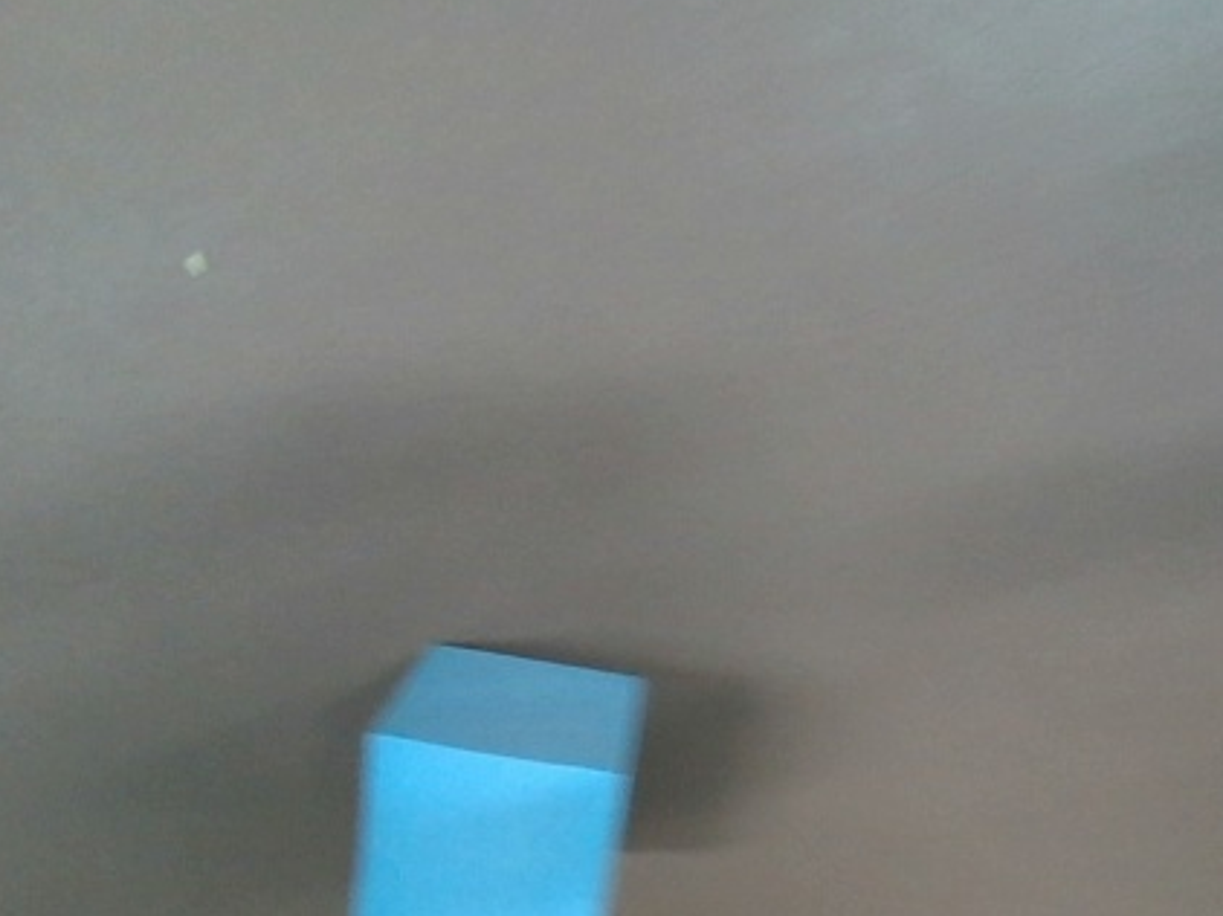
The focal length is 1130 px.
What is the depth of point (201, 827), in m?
0.339
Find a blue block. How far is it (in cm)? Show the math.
Location: (497, 752)
Edges: (363, 786), (620, 827)
Size in pixels = √((620 - 363)² + (827 - 786)²) = 260 px
True size ≈ 5.8 cm
Distance from the camera = focal length × true size / size in pixels = 1130 × 5.8 / 260 = 25.2 cm
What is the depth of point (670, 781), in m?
0.333
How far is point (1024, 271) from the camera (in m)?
0.289
